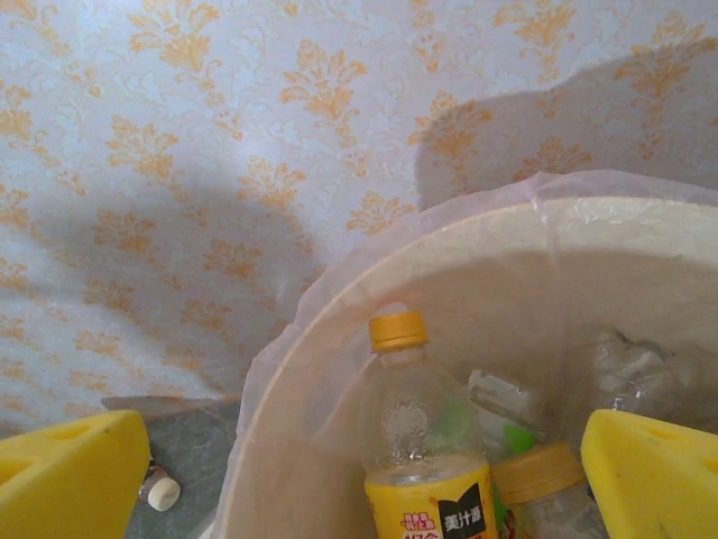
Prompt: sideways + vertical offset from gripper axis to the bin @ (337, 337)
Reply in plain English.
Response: To line the gripper up with the bin @ (337, 337) in its own frame, it should move 1.4cm to the left and 5.5cm down.

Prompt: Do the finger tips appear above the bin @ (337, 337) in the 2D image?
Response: No.

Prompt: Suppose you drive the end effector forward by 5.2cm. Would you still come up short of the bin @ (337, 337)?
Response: Yes

